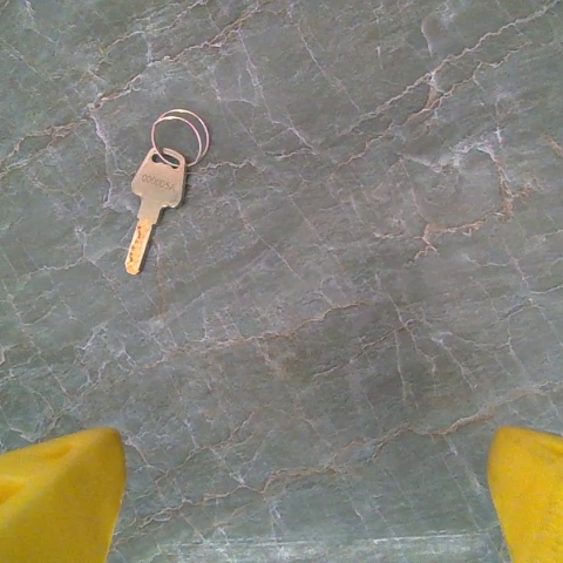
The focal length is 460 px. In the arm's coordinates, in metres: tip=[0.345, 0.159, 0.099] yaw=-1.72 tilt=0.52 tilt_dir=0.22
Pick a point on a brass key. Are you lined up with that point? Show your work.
Brass key: at (157, 182)
Going straight down, the gripper lands at: (350, 376)
Gap right in the picture ≈ -0.076 m
Gap up in the picture ≈ 0.077 m
Picture right, in the arm's axes = (cos(yaw), sin(yaw)) = (cos(-1.72), sin(-1.72)) = (-0.149, -0.989)
Picture up, in the arm's axes = (-sin(yaw), cos(yaw)) = (0.989, -0.149)
Move = gap right · picture right + gap up · picture up = -0.076 · (-0.149, -0.989) + 0.077 · (0.989, -0.149) = (0.087, 0.064) m
New position = tip + move = (0.345, 0.159) + (0.087, 0.064) = (0.432, 0.223) m
Length of the move = √(0.087² + 0.064²) = 0.108 m
Lined up (within 0.02 m)? 0.108 ≥ 0.02, so no
